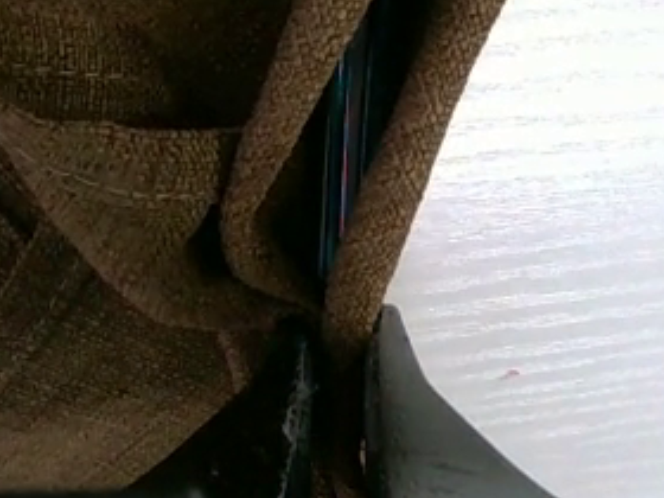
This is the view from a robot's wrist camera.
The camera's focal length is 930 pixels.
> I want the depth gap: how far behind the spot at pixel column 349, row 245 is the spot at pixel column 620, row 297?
Depth difference is 3.9 centimetres.
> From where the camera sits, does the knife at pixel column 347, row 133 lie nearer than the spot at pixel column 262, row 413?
No.
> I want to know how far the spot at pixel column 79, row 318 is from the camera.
Roughly 14.6 centimetres.
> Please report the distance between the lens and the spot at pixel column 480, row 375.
About 17.0 centimetres.
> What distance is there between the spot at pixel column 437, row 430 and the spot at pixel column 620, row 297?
About 8.2 centimetres, straight-line.
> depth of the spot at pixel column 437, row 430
Depth: 9.5 centimetres.
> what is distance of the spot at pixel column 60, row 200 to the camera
Somewhere near 12.2 centimetres.
